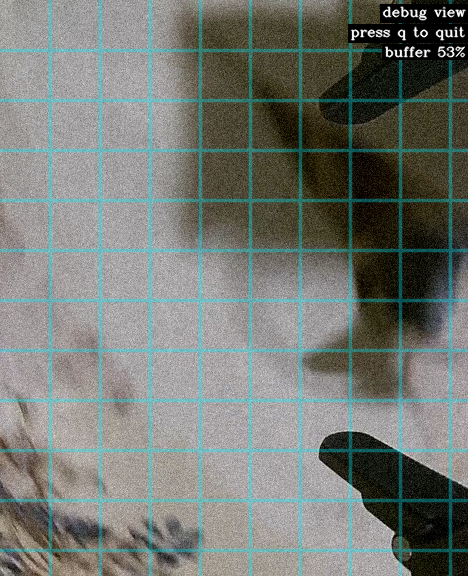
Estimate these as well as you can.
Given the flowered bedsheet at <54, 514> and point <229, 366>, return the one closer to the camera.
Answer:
Point <229, 366>.
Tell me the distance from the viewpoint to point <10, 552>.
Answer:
Somewhere near 32.1 cm.
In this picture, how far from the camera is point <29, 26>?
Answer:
I'd estimate 16.5 cm.
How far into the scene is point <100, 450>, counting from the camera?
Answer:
22.3 cm from the camera.
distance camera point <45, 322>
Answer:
It's 20.8 cm away.
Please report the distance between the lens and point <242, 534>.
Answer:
Point <242, 534> sits about 21.4 cm away.
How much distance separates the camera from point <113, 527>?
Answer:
Approximately 24.5 cm.
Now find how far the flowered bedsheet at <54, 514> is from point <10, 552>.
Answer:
They're about 18.5 cm apart.
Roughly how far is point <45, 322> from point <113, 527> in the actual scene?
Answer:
Somewhere around 17.6 cm.
